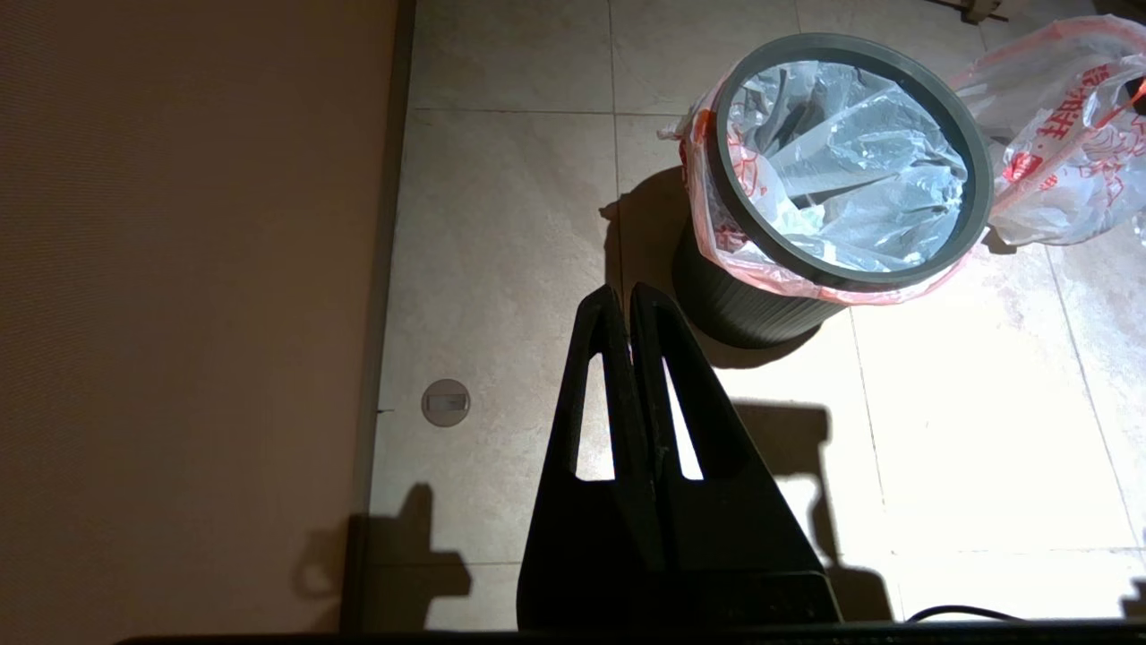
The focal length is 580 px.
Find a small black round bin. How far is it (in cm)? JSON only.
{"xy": [749, 316], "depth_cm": 63.6}
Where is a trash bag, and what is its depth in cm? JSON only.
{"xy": [1084, 137], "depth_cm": 59.3}
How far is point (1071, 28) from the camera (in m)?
0.658
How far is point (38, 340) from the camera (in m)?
0.236
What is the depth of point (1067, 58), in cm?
67.0
